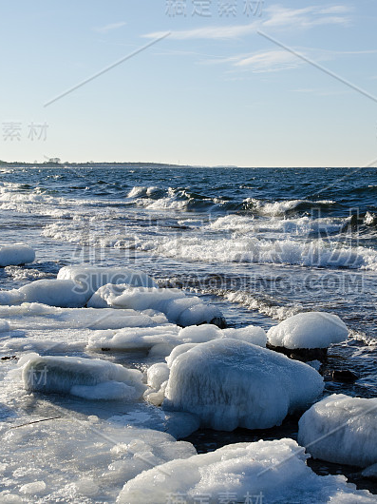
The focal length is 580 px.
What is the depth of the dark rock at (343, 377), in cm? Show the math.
Edge pixels: (331, 376), (359, 376)
Actual size ≈ 23.9 cm
Size in pixels = 359 − 331 = 28 px
Depth = focal length × actual size ÷ size in pixels = 580 × 23.9 ÷ 28 = 495.1 cm
